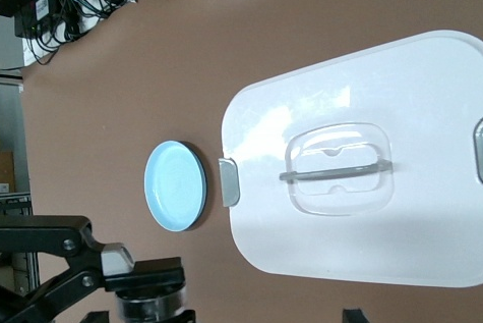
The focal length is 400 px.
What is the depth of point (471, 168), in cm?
34.0
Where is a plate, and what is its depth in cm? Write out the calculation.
Position in the image: (174, 174)
Endpoints: (175, 142), (175, 230)
Size in the image = 230 - 142 = 88 px
Actual size ≈ 18.2 cm
Distance from the camera = focal length × actual size / size in the image = 400 × 18.2 / 88 = 82.7 cm
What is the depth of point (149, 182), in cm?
85.4
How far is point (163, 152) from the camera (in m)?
0.82
